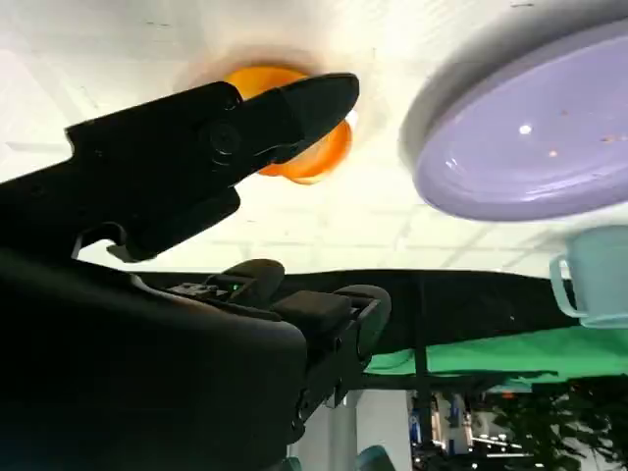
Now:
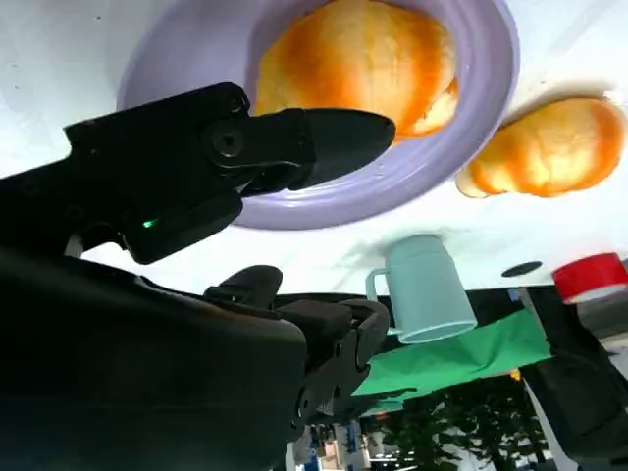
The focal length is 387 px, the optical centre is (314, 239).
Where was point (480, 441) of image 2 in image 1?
[611, 442]
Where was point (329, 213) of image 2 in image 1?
[541, 207]
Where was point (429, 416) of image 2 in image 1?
[550, 405]
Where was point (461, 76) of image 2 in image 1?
out of view
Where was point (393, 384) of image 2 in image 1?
[531, 364]
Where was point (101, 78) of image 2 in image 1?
[403, 111]
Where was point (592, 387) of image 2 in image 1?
out of view
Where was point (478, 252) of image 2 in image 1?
out of view
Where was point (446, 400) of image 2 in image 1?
[572, 392]
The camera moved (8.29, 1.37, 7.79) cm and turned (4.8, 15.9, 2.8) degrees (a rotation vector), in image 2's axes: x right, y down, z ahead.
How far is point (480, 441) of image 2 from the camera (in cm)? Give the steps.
In image 1: (611, 442)
Lens distortion: small
Corrected for the turn = (611, 442) rotated by (-4.8, -15.9, -2.8) degrees = (484, 439)
Shift in x = 484 − 480 = 4 px, too small to triangulate
Estimated depth ≈ 348.6 cm
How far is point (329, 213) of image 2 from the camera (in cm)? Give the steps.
In image 1: (541, 207)
Lens distortion: small
Corrected for the turn = (541, 207) rotated by (-4.8, -15.9, -2.8) degrees = (413, 234)
Shift in x = 413 − 329 = 84 px
Pixels from centre = 413 − 314 = 99 px
Depth = (focal length × move right − pixels from centre × move ahead) ÷ shift = (387 × 8.29 − 99 × 7.79) ÷ 84 = (3208.23 − 771.21) ÷ 84 = 2437.02 ÷ 84 = 29.0 cm
